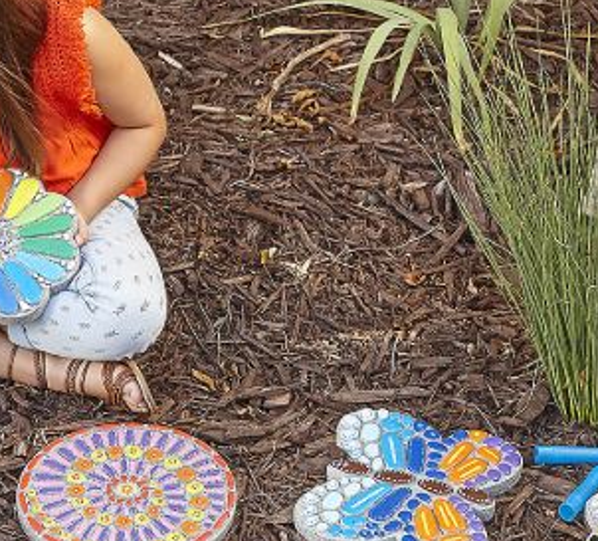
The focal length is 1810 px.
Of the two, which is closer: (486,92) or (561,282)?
(561,282)

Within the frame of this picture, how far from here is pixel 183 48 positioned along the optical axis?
391 centimetres

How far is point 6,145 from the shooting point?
3.13m

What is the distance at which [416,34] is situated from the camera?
3509 millimetres

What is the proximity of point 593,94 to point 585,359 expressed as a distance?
944 millimetres

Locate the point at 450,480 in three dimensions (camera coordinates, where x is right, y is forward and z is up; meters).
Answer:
(0.24, 2.89, -0.33)

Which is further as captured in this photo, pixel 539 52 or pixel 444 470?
pixel 539 52

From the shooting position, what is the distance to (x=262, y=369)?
3.18 metres

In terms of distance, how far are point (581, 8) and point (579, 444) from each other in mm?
1389

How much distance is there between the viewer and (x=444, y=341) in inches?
128

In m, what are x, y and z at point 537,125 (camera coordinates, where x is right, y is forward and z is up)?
(0.43, 3.32, 0.26)

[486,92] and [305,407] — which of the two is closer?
[305,407]

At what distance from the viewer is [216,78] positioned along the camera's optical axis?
151 inches

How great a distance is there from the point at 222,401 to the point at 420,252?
22.3 inches

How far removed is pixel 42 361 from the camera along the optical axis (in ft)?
10.0

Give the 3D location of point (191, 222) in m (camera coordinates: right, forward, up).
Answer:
(-0.21, 3.49, 0.09)

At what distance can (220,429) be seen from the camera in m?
3.03

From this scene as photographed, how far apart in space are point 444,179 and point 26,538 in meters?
1.14

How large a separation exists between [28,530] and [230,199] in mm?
998

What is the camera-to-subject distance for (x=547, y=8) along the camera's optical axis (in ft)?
13.5

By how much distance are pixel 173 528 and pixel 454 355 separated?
0.68m
